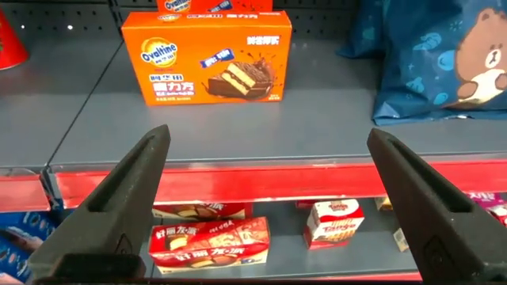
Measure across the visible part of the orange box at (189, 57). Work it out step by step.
Real size ≈ 17.2 cm
Opposite edges: (131, 58), (287, 57)
Size in the image = √((287 − 131)² + (58 − 57)²) = 156 px
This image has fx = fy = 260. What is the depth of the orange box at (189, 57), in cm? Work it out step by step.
Distance = focal length × real size / size in the image = 260 × 17.2 / 156 = 28.7 cm
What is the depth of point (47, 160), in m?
0.266
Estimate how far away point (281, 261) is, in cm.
57.6
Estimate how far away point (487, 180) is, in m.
0.294
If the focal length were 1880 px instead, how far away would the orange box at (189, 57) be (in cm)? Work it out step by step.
Distance = focal length × real size / size in the image = 1880 × 17.2 / 156 = 207.3 cm
